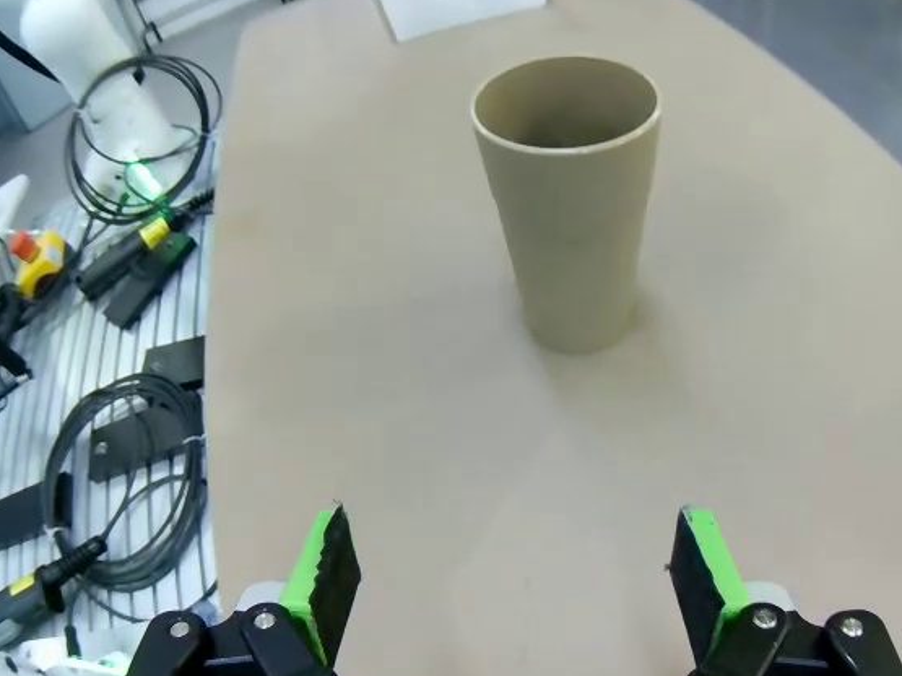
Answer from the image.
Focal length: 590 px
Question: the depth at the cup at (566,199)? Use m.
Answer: 0.249 meters or so.

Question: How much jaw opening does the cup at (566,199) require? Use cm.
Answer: I'd estimate 7.7 centimeters.

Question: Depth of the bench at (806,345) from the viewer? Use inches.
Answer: Estimated at 13.5 inches.

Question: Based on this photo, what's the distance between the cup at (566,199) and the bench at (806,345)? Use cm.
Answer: Estimated: 19.6 centimeters.

